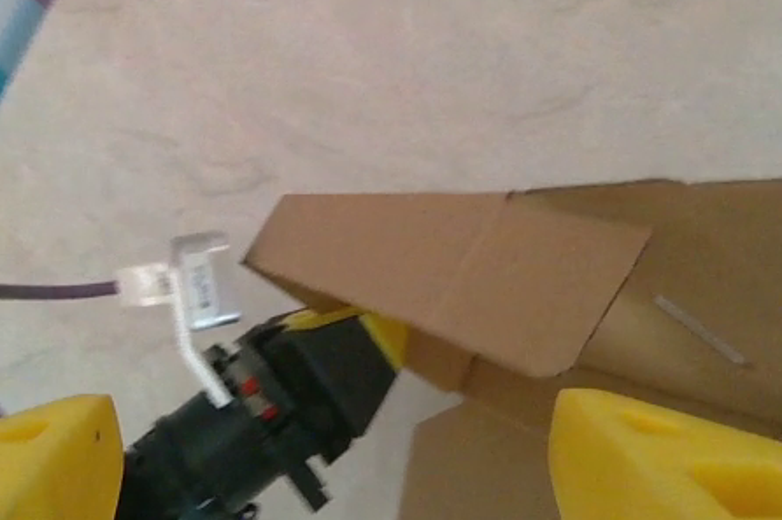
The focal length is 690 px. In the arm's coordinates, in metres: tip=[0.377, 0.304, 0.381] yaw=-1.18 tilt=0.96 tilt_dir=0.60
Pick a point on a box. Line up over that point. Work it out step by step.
Box: pixel (749, 307)
Spot straight below the gripper: (504, 488)
Error right in the picture ~ 0.072 m
Error up in the picture ~ 0.029 m
Picture right, in the arm's axes = (cos(yaw), sin(yaw)) = (cos(-1.18), sin(-1.18)) = (0.381, -0.925)
Picture up, in the arm's axes = (-sin(yaw), cos(yaw)) = (0.925, 0.381)
Move = error right * picture right + error up * picture up = 0.072 * (0.381, -0.925) + 0.029 * (0.925, 0.381) = (0.054, -0.056) m
Goal = tip + move = (0.377, 0.304) + (0.054, -0.056) = (0.431, 0.248) m
Distance to move = sqrt(0.054**2 + (-0.056)**2) = 0.078 m
Lined up already (within 0.02 m)? 0.078 >= 0.02, so no
